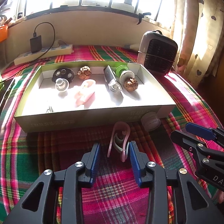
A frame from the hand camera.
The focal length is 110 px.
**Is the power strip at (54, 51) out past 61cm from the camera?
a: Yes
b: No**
b

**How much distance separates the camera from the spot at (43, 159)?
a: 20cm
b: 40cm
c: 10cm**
c

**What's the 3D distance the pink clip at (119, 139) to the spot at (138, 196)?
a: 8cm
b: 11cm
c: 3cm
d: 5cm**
a

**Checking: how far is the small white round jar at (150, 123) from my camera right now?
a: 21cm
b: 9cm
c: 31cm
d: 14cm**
d

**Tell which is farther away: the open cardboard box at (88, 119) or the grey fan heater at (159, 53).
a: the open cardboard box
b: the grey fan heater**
b

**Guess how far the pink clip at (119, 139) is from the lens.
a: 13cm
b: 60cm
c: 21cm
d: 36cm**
a

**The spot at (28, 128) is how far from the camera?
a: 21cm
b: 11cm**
b

